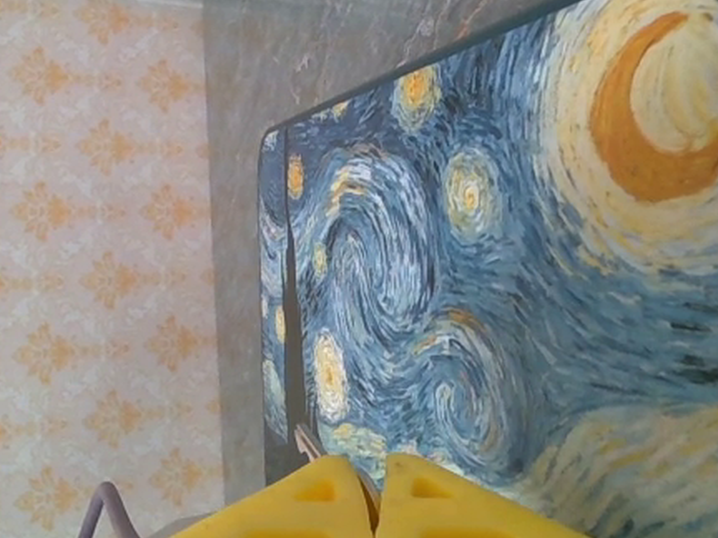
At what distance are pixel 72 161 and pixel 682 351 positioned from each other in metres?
0.71

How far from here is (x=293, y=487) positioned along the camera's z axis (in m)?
0.08

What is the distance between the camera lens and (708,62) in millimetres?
63

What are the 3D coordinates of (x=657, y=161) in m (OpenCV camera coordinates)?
(0.033, -0.012, 0.069)

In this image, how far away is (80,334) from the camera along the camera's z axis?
0.67 m

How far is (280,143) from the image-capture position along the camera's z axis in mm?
183

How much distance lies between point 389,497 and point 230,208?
52.1 centimetres

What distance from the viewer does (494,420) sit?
100 millimetres

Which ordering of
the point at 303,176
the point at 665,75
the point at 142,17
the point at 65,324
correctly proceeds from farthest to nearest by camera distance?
the point at 142,17, the point at 65,324, the point at 303,176, the point at 665,75

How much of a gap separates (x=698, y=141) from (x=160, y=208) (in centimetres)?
69.7

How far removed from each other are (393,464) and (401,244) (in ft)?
0.15

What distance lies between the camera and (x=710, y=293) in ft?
0.21

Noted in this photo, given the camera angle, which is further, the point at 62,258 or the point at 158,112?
the point at 158,112

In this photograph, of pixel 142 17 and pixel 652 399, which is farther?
pixel 142 17

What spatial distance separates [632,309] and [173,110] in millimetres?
716

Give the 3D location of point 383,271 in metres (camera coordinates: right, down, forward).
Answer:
(0.005, 0.000, 0.131)

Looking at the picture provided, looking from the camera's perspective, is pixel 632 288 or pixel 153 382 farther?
pixel 153 382

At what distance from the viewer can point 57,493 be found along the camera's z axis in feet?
2.15

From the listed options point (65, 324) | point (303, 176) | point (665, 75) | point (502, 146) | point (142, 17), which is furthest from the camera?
point (142, 17)

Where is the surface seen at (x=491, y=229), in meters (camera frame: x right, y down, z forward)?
(0.020, -0.006, 0.098)

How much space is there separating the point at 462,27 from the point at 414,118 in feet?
0.44

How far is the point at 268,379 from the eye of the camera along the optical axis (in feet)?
0.67

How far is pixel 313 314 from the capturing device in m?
0.17
